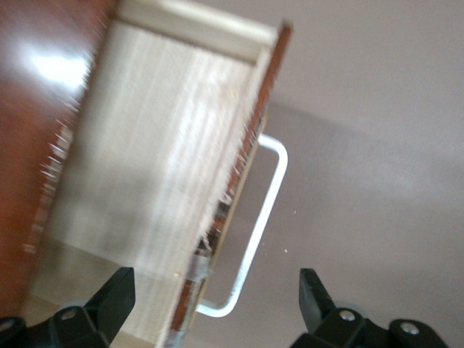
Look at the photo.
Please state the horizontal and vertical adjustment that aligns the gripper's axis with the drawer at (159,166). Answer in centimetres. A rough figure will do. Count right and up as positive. [-7, 6]
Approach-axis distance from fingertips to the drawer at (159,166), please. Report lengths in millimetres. 131
